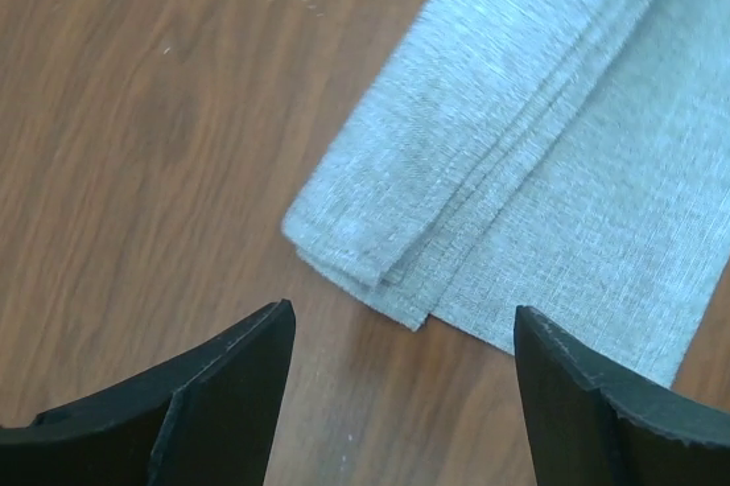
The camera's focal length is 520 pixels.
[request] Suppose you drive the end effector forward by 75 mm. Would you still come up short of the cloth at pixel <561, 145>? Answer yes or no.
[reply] Yes.
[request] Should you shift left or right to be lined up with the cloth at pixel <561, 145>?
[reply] Right.
